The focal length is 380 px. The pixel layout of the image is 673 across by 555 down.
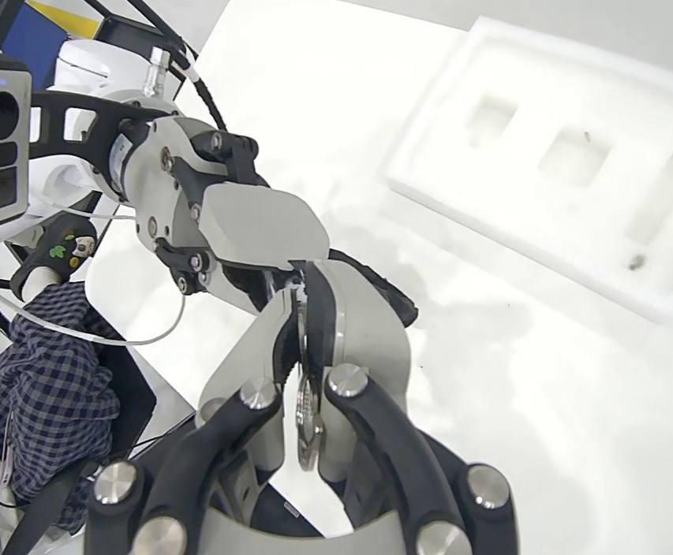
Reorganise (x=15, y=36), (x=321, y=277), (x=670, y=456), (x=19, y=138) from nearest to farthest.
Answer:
(x=321, y=277), (x=19, y=138), (x=670, y=456), (x=15, y=36)

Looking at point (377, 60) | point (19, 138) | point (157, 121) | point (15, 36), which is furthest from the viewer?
point (15, 36)

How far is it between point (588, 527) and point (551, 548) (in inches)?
1.62

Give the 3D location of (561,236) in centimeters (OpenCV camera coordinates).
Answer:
(21.4, -3.9, 36.5)

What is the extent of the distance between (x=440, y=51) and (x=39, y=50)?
201.3 centimetres

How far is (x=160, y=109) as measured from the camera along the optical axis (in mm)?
231

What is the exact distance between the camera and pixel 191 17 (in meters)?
1.479

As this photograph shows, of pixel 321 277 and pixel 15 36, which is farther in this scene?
pixel 15 36

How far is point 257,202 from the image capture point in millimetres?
164

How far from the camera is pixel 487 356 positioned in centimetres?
40.2

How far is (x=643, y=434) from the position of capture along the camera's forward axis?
343mm

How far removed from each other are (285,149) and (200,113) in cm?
17.8

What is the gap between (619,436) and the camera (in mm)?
350

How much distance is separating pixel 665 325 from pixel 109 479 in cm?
45.3

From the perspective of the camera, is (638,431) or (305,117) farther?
(305,117)

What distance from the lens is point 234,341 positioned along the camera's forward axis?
1.676ft

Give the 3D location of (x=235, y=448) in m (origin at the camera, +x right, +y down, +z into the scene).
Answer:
(-0.021, 0.034, 0.073)

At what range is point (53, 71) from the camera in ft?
5.505

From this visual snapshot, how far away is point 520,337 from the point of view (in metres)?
0.394

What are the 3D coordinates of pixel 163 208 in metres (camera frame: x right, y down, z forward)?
(-0.092, -0.037, 0.195)

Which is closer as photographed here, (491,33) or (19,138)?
(19,138)

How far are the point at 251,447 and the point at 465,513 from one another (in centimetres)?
4.3

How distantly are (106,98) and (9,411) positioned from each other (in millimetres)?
803
